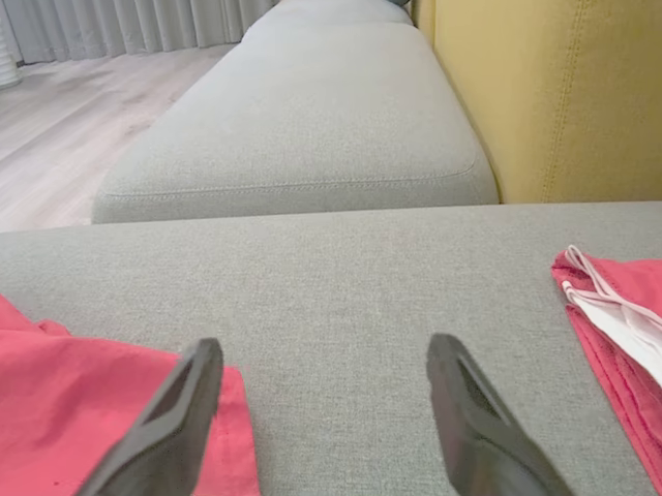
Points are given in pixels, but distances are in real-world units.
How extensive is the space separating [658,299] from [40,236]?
544mm

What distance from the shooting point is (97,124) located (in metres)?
2.280

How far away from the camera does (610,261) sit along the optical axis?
1.120 ft

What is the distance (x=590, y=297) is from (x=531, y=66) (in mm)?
373

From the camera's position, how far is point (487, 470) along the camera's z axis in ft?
0.244

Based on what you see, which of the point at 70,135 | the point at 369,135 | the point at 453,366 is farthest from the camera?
the point at 70,135

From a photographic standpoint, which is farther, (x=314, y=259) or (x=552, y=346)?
(x=314, y=259)

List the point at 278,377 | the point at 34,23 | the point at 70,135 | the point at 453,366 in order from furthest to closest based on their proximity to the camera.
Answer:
the point at 34,23, the point at 70,135, the point at 278,377, the point at 453,366

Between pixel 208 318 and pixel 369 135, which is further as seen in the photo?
pixel 369 135

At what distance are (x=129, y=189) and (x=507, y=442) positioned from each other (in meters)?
0.698

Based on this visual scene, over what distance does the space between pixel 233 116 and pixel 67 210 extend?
3.076 ft

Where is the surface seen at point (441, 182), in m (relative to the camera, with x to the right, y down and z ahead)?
(0.139, -0.081, 0.664)

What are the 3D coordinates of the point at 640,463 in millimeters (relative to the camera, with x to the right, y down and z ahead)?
(146, 101, 230)

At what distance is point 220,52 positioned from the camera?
11.449 feet

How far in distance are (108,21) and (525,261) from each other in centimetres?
407.2

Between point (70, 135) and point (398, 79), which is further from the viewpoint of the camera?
point (70, 135)

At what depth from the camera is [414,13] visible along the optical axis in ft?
6.042

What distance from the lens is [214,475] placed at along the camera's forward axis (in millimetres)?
208

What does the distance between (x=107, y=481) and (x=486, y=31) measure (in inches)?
34.43

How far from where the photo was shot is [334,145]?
0.709m

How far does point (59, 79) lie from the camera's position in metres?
3.289

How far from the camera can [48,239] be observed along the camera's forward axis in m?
0.506

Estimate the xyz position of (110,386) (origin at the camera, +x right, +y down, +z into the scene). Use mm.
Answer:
(-111, 69, 245)
